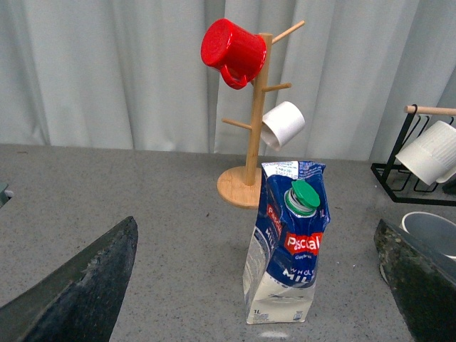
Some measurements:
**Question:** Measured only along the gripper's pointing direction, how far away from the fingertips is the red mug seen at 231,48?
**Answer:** Roughly 33.0 cm

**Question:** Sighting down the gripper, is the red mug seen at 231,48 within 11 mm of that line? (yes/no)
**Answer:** No

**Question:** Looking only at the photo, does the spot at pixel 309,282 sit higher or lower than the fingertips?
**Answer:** Lower

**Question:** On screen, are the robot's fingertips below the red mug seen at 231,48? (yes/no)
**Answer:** Yes

